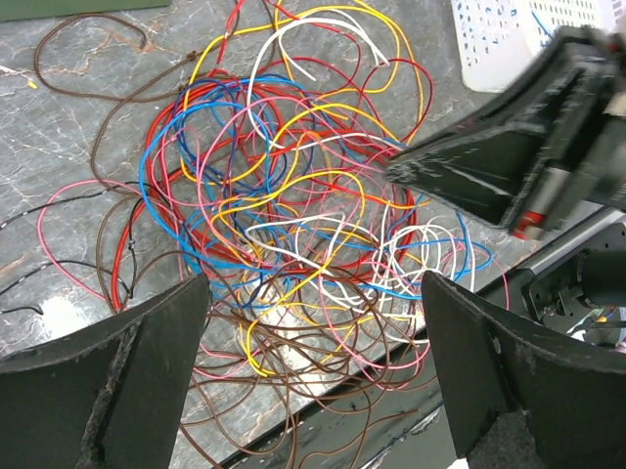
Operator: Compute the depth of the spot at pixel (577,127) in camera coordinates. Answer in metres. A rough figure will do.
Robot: Around 0.18m
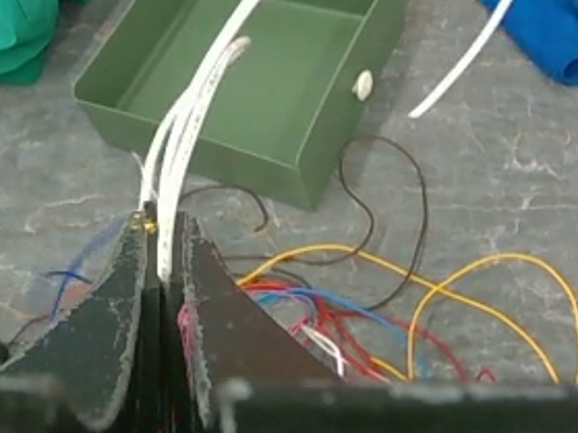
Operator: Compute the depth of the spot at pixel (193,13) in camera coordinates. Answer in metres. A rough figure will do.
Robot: Around 0.69m
